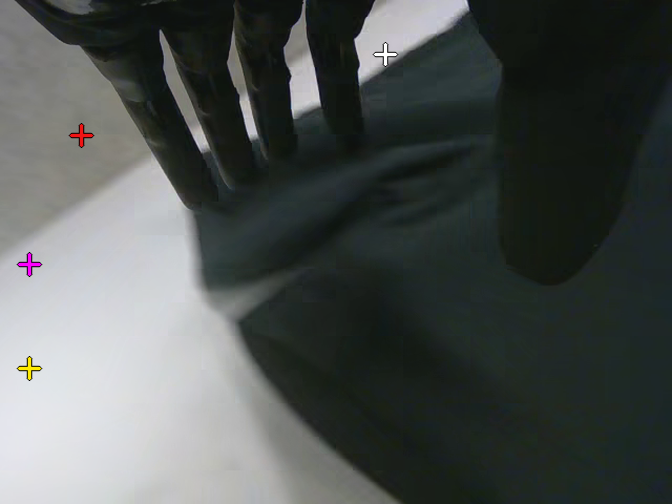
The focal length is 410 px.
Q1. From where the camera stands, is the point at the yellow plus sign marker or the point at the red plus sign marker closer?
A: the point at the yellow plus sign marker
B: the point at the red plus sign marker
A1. A

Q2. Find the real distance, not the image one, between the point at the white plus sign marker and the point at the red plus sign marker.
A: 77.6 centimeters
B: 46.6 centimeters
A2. B

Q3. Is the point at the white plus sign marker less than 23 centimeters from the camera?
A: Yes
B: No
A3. B

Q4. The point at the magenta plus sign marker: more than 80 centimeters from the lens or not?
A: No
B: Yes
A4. A

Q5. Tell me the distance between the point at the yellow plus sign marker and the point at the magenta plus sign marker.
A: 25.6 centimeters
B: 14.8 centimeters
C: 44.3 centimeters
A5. A

